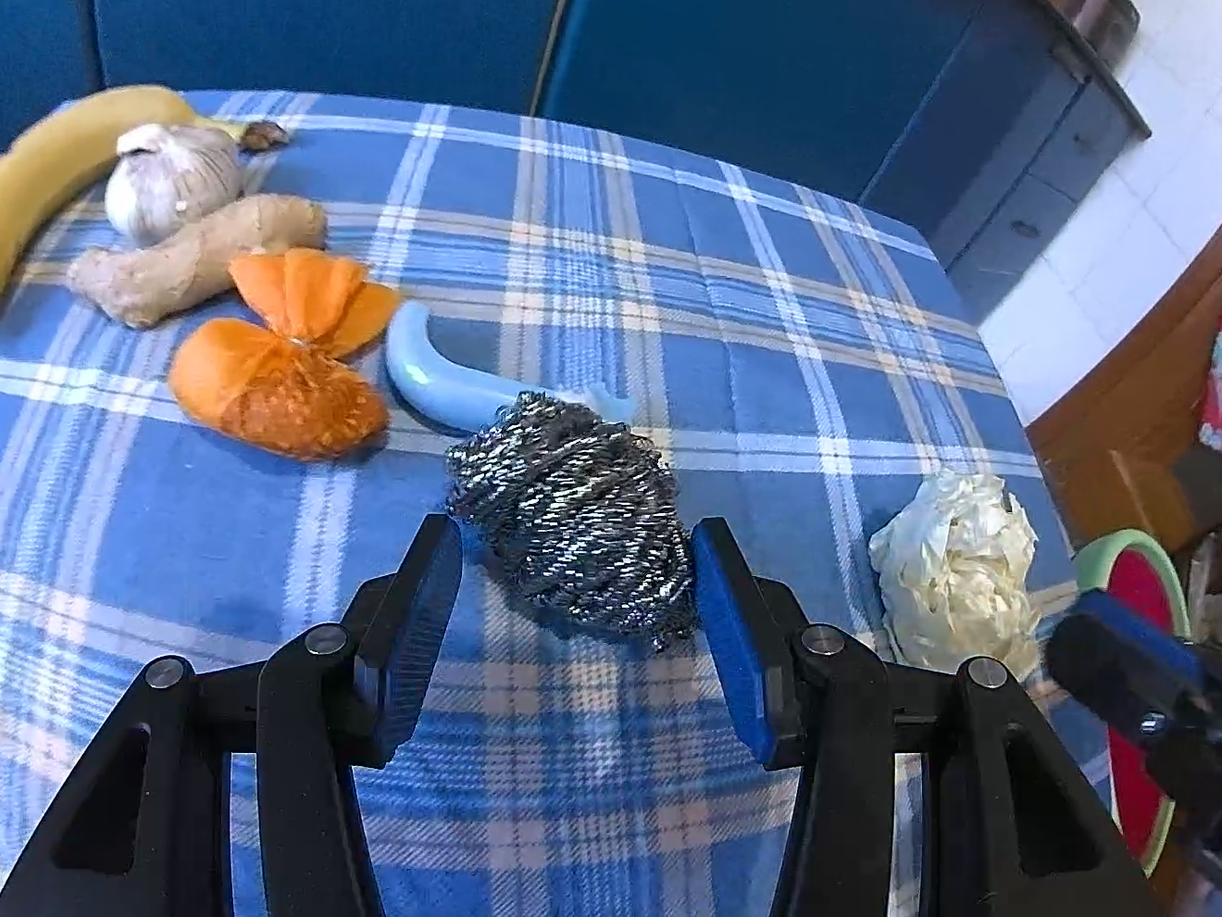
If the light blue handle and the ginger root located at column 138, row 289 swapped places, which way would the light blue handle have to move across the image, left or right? Left
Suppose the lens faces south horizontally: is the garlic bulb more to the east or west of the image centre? East
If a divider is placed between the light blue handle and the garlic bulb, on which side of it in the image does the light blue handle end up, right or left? Right
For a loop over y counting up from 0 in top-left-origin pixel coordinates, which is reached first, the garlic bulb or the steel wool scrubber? The garlic bulb
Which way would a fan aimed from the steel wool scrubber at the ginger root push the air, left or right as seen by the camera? Left
